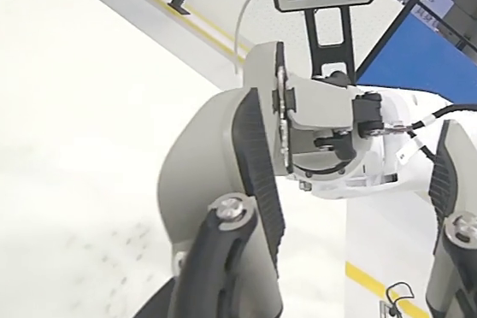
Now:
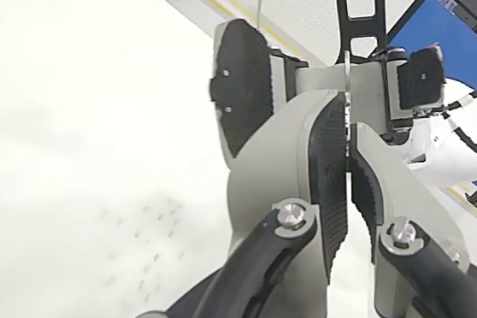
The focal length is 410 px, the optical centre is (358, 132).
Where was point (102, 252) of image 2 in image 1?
[72, 279]
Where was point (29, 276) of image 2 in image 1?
out of view
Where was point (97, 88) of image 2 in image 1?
[71, 119]
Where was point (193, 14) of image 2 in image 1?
[173, 44]
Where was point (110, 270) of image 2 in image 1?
[81, 296]
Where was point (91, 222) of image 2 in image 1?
[61, 250]
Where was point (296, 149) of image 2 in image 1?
moved
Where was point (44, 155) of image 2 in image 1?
[16, 186]
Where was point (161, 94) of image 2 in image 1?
[136, 122]
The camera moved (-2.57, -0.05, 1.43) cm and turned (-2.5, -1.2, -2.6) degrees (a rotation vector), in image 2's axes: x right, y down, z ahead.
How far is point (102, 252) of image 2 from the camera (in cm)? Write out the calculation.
Match in image 1: (72, 279)
Lens distortion: too large to triangulate
Depth ≈ 29.6 cm
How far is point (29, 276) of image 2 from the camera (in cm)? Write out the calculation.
Match in image 1: out of view, so can't triangulate
Depth ≈ 25.0 cm
